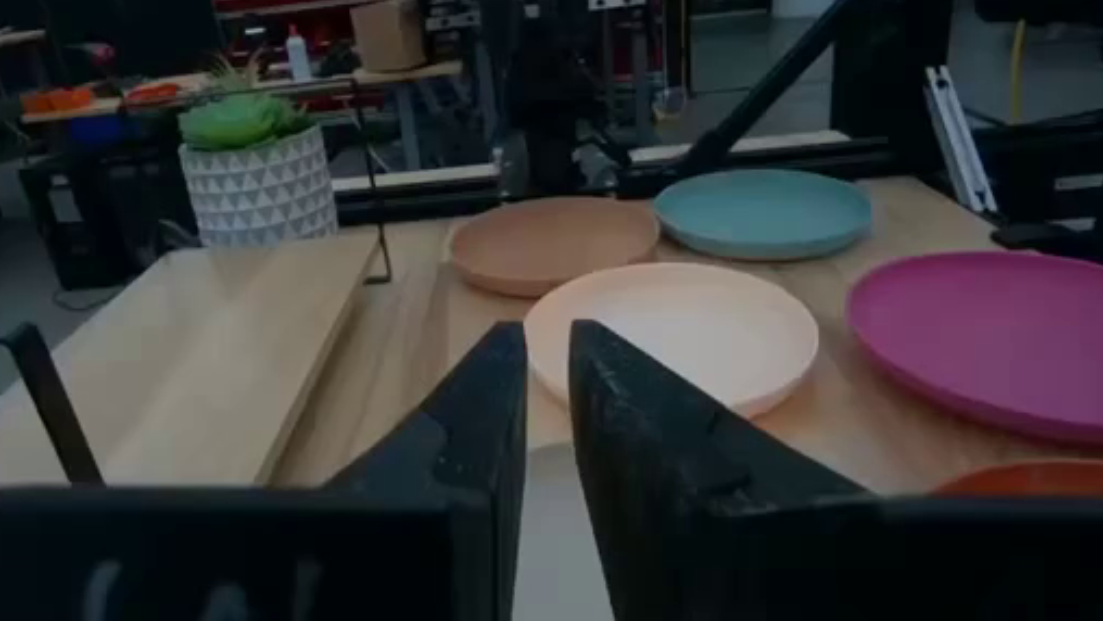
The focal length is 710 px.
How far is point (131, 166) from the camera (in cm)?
265.0
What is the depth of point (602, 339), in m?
0.097
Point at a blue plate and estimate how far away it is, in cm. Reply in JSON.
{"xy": [752, 216], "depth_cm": 63.9}
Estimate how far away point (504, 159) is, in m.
0.752
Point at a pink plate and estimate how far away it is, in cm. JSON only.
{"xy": [1032, 339], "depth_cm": 42.2}
